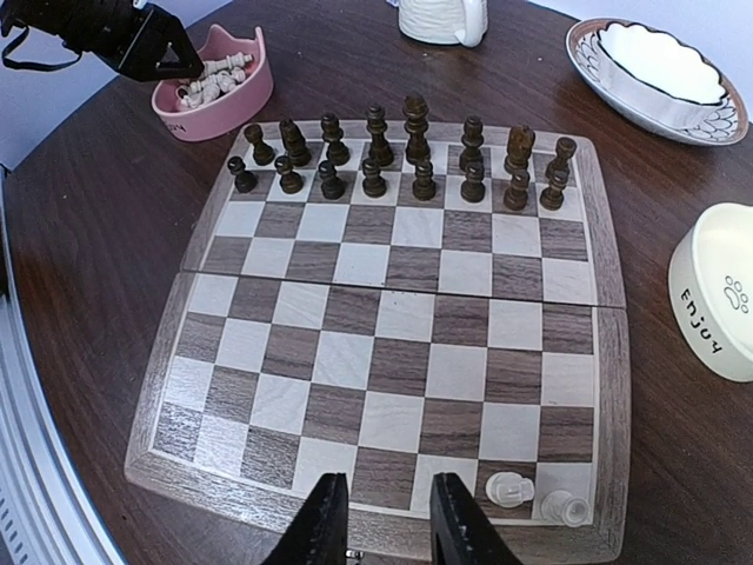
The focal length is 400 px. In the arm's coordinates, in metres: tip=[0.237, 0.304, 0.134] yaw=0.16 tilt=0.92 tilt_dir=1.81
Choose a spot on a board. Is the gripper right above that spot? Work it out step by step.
Board: pixel (393, 340)
Where the gripper would land: (410, 486)
Error right in the image ≈ -0.006 m
Error up in the image ≈ 0.078 m
Image right, in the arm's axes = (cos(yaw), sin(yaw)) = (cos(0.16), sin(0.16)) = (0.987, 0.159)
Image up, in the arm's axes = (-sin(yaw), cos(yaw)) = (-0.159, 0.987)
Move = error right × image right + error up × image up = -0.006 × (0.987, 0.159) + 0.078 × (-0.159, 0.987) = (-0.018, 0.076) m
Target = tip + move = (0.237, 0.304) + (-0.018, 0.076) = (0.219, 0.380) m
Distance to move = √((-0.018)² + 0.076²) = 0.078 m
Lined up (within 0.02 m)? 0.078 ≥ 0.02, so no
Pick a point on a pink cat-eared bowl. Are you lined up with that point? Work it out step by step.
Pink cat-eared bowl: pixel (200, 124)
Where the gripper would land: (410, 486)
Error right in the image ≈ -0.179 m
Error up in the image ≈ 0.290 m
Image right, in the arm's axes = (cos(yaw), sin(yaw)) = (cos(0.16), sin(0.16)) = (0.987, 0.159)
Image up, in the arm's axes = (-sin(yaw), cos(yaw)) = (-0.159, 0.987)
Move = error right × image right + error up × image up = -0.179 × (0.987, 0.159) + 0.290 × (-0.159, 0.987) = (-0.223, 0.258) m
Target = tip + move = (0.237, 0.304) + (-0.223, 0.258) = (0.014, 0.562) m
Distance to move = √((-0.223)² + 0.258²) = 0.341 m
Lined up (within 0.02 m)? 0.341 ≥ 0.02, so no
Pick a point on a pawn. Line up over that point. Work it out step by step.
Pawn: pixel (291, 183)
Where the gripper would land: (410, 486)
Error right in the image ≈ -0.072 m
Error up in the image ≈ 0.188 m
Image right, in the arm's axes = (cos(yaw), sin(yaw)) = (cos(0.16), sin(0.16)) = (0.987, 0.159)
Image up, in the arm's axes = (-sin(yaw), cos(yaw)) = (-0.159, 0.987)
Move = error right × image right + error up × image up = -0.072 × (0.987, 0.159) + 0.188 × (-0.159, 0.987) = (-0.101, 0.174) m
Target = tip + move = (0.237, 0.304) + (-0.101, 0.174) = (0.136, 0.478) m
Distance to move = √((-0.101)² + 0.174²) = 0.201 m
Lined up already (within 0.02 m)? 0.201 ≥ 0.02, so no
